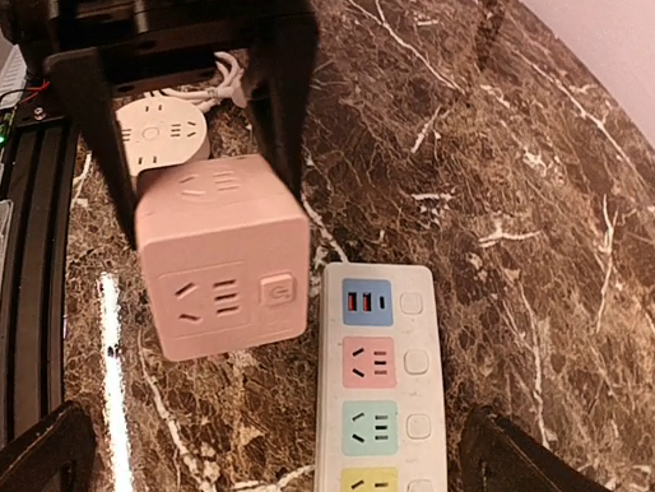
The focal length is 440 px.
**Question:** Sweeping the strip at pixel (379, 404) away from the pink cube at pixel (219, 256) means moving it which way in the image, left or right?
**Answer:** right

**Question:** To drag a cursor across this photo from the strip at pixel (379, 404) to the pink cube at pixel (219, 256), which way would you move the mouse, left or right?
**Answer:** left

**Question:** Ranking the objects by how close they appear to the image's bottom edge, closest first, does the strip at pixel (379, 404) rank above the pink cube at pixel (219, 256)?
**Answer:** yes

